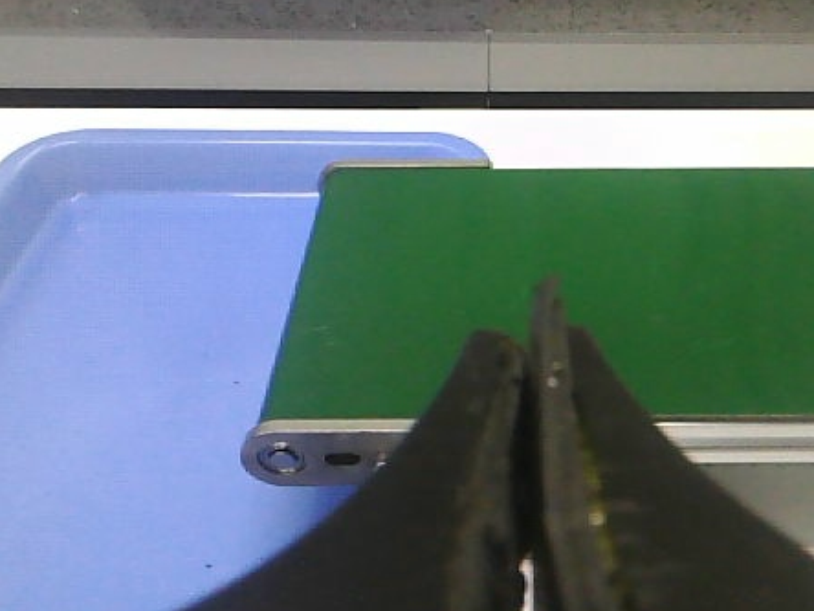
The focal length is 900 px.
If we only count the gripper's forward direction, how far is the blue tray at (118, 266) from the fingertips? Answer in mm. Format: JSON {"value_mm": 318}
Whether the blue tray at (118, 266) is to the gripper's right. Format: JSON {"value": false}
